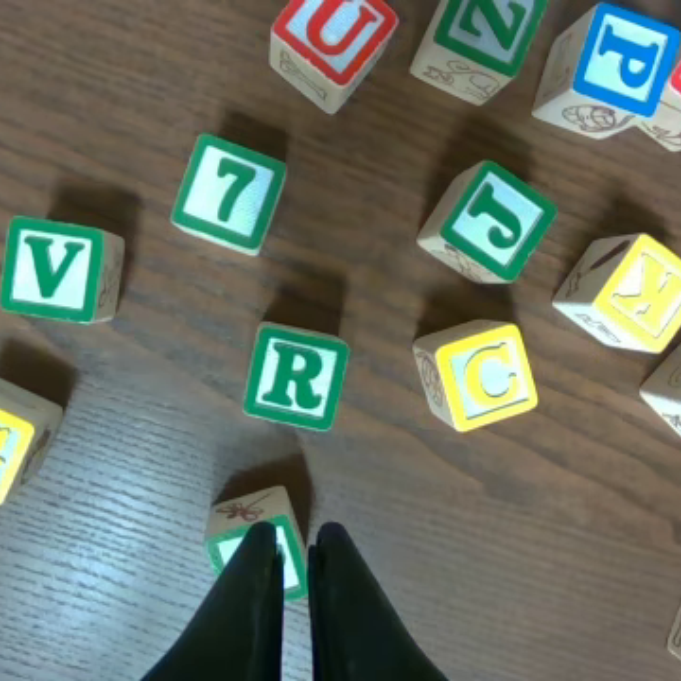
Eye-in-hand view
Tell me whether the green-framed cube seen at 229,197 needs to go down or up in the image to reach the yellow block seen at 481,360.
Options: up | down
=> down
Relative to the green-framed cube seen at 229,197, is the green picture cube seen at 61,280 on the left or the right in the image?
Options: left | right
=> left
For a robot that picked up the green-framed cube seen at 229,197, which way would it carry it to reach the yellow block seen at 481,360, left or right in the frame?
Options: right | left
=> right
For the yellow block seen at 481,360 to end up at the small green-faced wooden cube seen at 261,507, does it shift right or left?
Options: left | right
=> left
Is the green-framed cube seen at 229,197 too broad to fit between fingers with a 0.014 meters opening?
Options: Yes | No
=> Yes
The green picture cube seen at 61,280 narrower than 0.023 meters?
Options: Yes | No
=> No
Which way does the yellow block seen at 481,360 have to go in the picture to reach the small green-faced wooden cube seen at 261,507? Up or down?
Options: up | down
=> down
in the picture, is the green picture cube seen at 61,280 down or up relative to the small green-faced wooden cube seen at 261,507?
Options: down | up
=> up
